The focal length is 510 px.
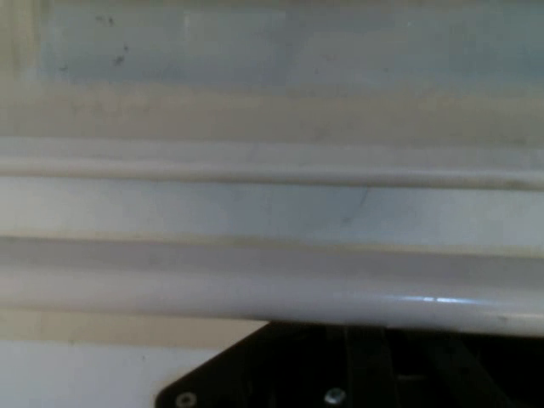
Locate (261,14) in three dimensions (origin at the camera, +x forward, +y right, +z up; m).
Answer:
(0.316, -0.007, 0.115)

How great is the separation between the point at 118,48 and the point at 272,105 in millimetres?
104

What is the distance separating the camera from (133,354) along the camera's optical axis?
0.27 metres

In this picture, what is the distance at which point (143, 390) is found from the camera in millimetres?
262

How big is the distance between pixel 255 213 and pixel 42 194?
0.12m

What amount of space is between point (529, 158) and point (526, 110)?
0.03 metres

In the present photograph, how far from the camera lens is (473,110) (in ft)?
0.96

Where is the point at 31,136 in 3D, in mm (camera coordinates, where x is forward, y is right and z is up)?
(309, -143, 40)

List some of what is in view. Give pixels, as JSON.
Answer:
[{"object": "handle bar", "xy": [272, 293]}, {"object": "black linkage", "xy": [365, 374]}]

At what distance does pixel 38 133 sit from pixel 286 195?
15.3 centimetres

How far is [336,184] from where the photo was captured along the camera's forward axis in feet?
0.94

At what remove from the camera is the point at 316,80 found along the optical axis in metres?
0.30

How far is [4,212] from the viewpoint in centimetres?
29.8

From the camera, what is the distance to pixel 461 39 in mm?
302

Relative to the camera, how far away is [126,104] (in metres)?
0.31
